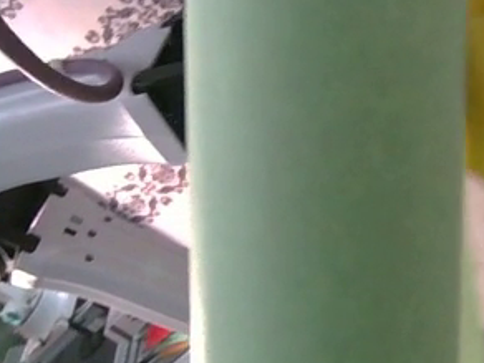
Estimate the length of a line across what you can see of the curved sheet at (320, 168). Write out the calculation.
True span ≈ 2.3 cm
Endpoints: (191, 169), (463, 168)
Span in the image = √((463 − 191)² + (169 − 168)²) = 272 px
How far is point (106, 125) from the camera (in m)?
0.328
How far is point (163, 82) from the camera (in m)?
0.300
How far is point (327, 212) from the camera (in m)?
0.049
